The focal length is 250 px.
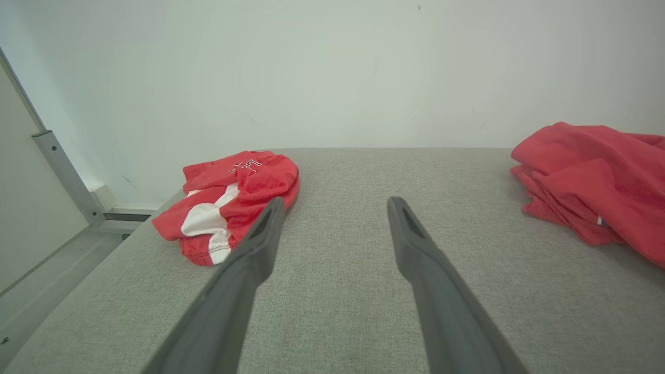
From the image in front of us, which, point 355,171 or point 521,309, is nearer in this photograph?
point 521,309

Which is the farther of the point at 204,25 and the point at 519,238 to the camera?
the point at 204,25

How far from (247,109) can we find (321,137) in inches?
8.12

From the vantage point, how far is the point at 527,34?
508 millimetres

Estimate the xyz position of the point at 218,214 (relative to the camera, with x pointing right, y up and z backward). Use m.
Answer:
(-0.115, -0.016, -0.248)

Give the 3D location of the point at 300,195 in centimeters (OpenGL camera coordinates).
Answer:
(-4.5, 0.4, -34.1)

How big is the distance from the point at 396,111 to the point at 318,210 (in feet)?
1.370

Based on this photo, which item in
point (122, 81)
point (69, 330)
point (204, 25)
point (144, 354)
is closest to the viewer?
point (144, 354)

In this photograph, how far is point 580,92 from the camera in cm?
54.9

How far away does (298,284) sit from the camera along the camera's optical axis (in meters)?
0.229

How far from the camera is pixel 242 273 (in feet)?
0.242

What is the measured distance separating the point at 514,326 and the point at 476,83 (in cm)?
55.9

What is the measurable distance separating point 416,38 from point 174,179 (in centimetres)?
77.8

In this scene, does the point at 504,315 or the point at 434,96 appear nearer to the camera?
the point at 504,315

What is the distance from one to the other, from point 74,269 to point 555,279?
1.112 metres

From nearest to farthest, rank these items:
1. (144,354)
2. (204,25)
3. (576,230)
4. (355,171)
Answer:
(144,354)
(576,230)
(355,171)
(204,25)

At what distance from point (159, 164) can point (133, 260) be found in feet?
1.932

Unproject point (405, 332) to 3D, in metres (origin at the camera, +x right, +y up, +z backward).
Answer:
(0.056, -0.104, -0.191)

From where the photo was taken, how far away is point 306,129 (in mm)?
657

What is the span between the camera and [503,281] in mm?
215

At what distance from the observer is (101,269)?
277 millimetres

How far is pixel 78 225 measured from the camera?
712mm

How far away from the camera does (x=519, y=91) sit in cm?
56.4
